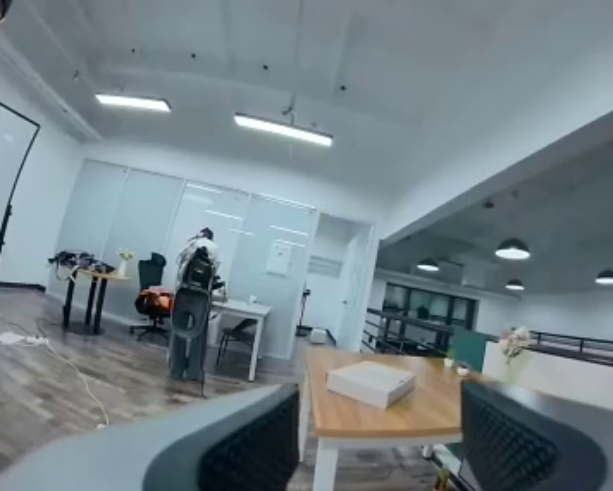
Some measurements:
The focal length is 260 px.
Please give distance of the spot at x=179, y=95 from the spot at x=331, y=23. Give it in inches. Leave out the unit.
108.2
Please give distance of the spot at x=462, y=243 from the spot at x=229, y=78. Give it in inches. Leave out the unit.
232.3
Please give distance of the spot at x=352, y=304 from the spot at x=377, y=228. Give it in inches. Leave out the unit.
55.1
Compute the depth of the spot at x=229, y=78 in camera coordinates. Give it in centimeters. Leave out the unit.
337.2
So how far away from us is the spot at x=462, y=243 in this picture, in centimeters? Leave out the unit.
566.2
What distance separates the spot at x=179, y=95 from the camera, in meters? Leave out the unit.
3.949
